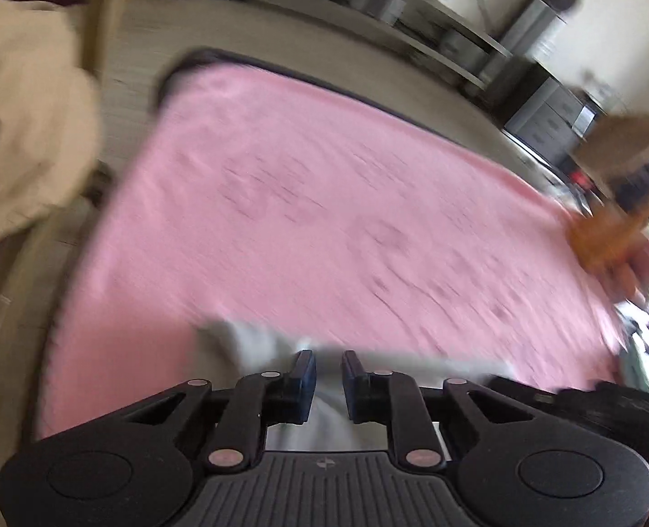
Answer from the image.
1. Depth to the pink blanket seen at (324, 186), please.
23.4 centimeters
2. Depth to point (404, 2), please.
146.7 centimeters
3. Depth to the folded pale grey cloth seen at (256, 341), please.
14.3 centimeters
